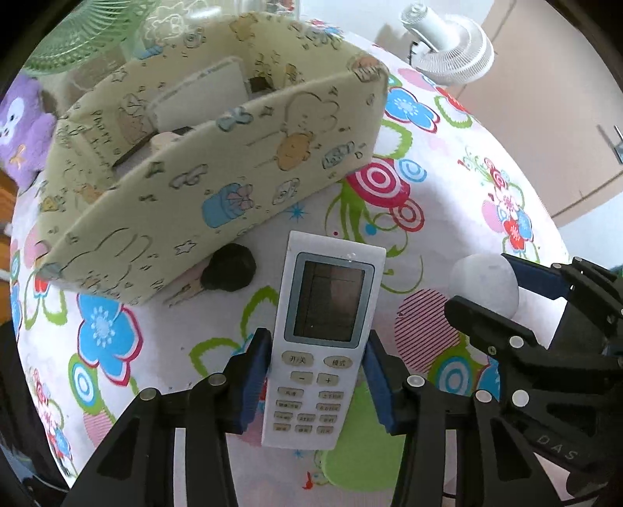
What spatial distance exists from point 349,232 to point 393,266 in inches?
1.56

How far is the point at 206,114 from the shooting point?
0.498 ft

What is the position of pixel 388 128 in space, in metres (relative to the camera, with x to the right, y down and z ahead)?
(0.074, -0.142, 0.197)

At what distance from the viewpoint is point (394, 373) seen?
0.082 m

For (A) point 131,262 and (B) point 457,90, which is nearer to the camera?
(A) point 131,262

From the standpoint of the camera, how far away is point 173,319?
0.142m

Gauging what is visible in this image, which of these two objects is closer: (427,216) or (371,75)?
(371,75)

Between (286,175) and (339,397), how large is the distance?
0.118 meters

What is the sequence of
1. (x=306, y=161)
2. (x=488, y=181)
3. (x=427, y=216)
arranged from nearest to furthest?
(x=306, y=161) < (x=427, y=216) < (x=488, y=181)

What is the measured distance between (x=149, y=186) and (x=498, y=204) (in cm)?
28.9

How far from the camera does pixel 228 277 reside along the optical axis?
0.149 metres

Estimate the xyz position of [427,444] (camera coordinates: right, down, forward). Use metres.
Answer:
(0.030, 0.046, 0.046)

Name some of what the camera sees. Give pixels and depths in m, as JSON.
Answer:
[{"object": "black key", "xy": [230, 268], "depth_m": 0.150}, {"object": "remote", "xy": [325, 343], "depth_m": 0.105}, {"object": "box", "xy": [218, 155], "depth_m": 0.078}, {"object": "cloth", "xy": [447, 218], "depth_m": 0.178}]

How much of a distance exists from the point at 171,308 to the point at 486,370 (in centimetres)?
25.1

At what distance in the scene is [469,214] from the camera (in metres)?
0.182

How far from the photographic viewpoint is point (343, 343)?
106 millimetres

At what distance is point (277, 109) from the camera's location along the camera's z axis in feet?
0.242

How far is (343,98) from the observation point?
0.280 ft
